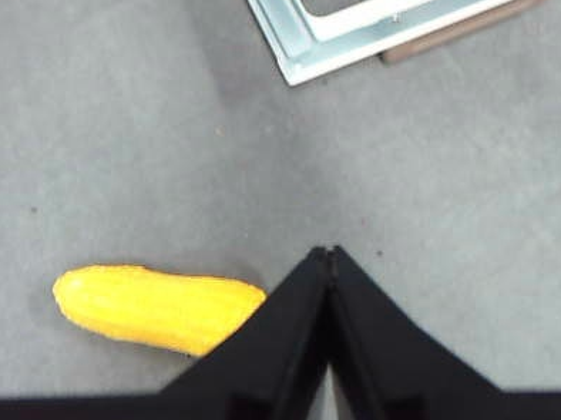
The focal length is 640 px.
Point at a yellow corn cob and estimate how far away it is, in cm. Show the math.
Pixel: (160, 309)
Opposite edges: (151, 346), (162, 270)
Apparent size = √((162 - 151)² + (346 - 270)²) = 77 px
Real size ≈ 4.3 cm
Distance from the camera = focal length · real size / apparent size = 640 · 4.3 / 77 = 35.7 cm
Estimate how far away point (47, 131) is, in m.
0.468
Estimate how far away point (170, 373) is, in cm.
38.9
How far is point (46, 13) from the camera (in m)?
0.517
